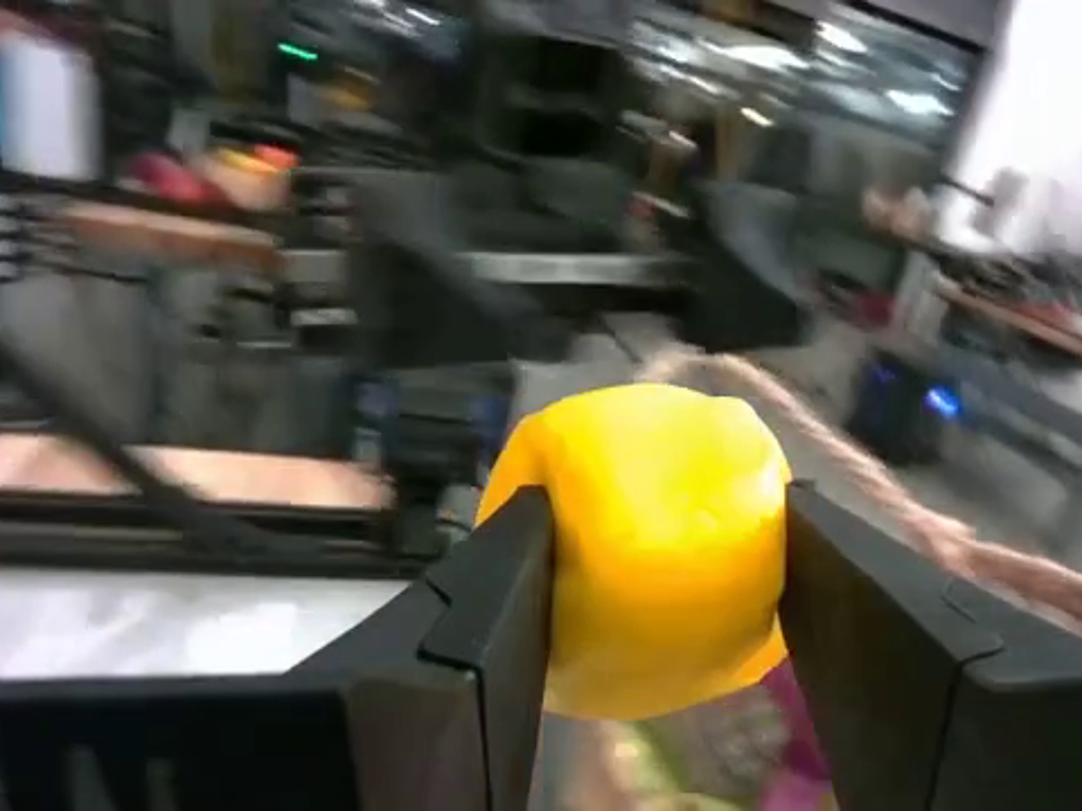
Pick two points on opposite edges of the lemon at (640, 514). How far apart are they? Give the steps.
True size: about 4.7 cm
Edges: (599, 390), (702, 700)
Apparent size = sqrt((702 - 599)^2 + (700 - 390)^2) = 327 px
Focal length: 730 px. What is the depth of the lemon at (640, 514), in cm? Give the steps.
Depth = focal length * true size / apparent size = 730 * 4.7 / 327 = 10.5 cm
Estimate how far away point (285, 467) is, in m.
0.701
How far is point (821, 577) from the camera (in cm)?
8.5
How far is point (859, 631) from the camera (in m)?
0.076
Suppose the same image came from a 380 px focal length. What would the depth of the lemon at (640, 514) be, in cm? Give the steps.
Depth = focal length * true size / apparent size = 380 * 4.7 / 327 = 5.5 cm
